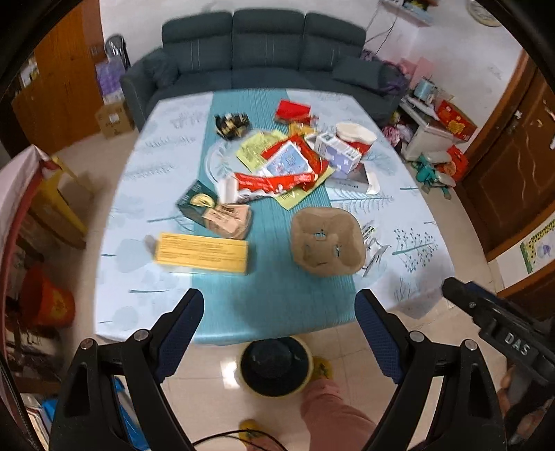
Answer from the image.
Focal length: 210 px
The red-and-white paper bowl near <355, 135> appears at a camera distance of 35cm.
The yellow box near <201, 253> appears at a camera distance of 24cm.
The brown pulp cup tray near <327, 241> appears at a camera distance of 31cm.
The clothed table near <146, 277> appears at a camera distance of 26cm.
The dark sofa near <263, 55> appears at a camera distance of 125cm.
